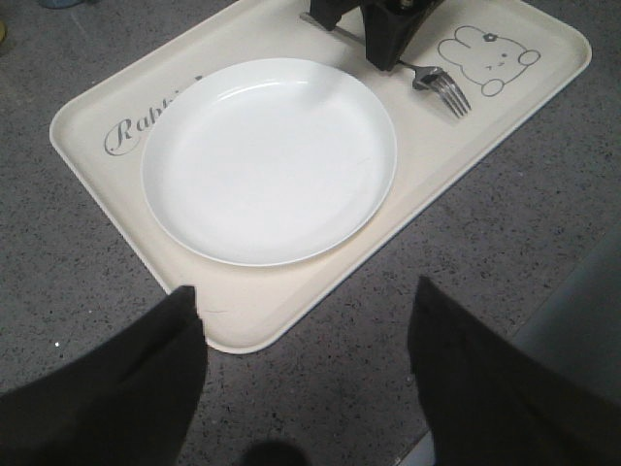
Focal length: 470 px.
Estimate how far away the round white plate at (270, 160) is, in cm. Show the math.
Physical size ≈ 18.2 cm
Edges: (142, 162), (395, 162)
Apparent size = 395 - 142 = 253 px
Depth = focal length × physical size / apparent size = 470 × 18.2 / 253 = 33.8 cm
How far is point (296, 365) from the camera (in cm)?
28.2
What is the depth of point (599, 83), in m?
0.37
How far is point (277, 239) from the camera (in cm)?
32.4
